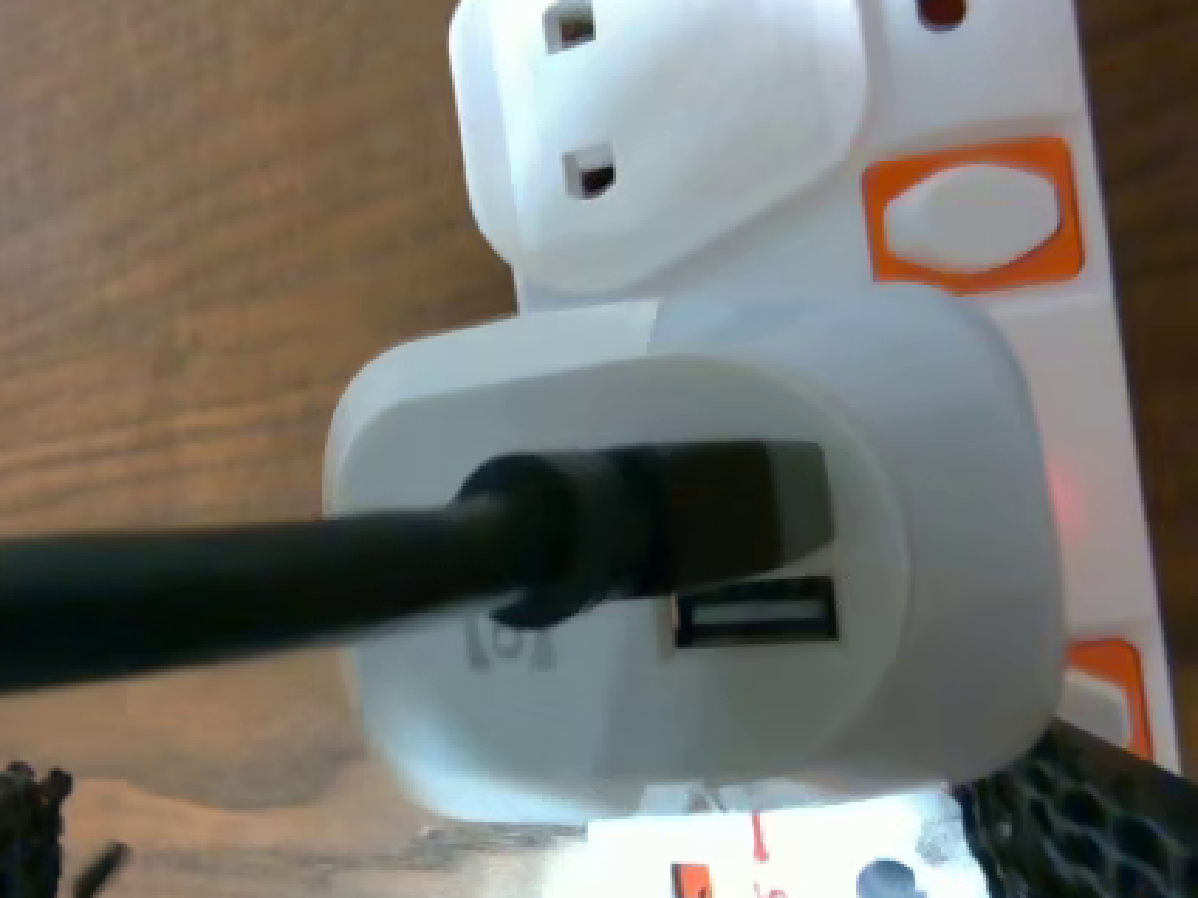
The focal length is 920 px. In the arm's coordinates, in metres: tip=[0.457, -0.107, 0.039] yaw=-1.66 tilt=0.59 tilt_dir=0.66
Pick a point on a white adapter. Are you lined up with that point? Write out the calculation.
White adapter: pixel (843, 684)
Spot straight below the gripper: (478, 820)
Offset right in the image ≈ 0.035 m
Offset up in the image ≈ 0.019 m
Image right, in the arm's axes = (cos(yaw), sin(yaw)) = (cos(-1.66), sin(-1.66)) = (-0.089, -0.996)
Image up, in the arm's axes = (-sin(yaw), cos(yaw)) = (0.996, -0.089)
Move = offset right × image right + offset up × image up = 0.035 × (-0.089, -0.996) + 0.019 × (0.996, -0.089) = (0.016, -0.037) m
New position = tip + move = (0.457, -0.107) + (0.016, -0.037) = (0.473, -0.144) m
Distance to move = √(0.016² + (-0.037)²) = 0.040 m
Lined up (within 0.02 m)? 0.040 ≥ 0.02, so no
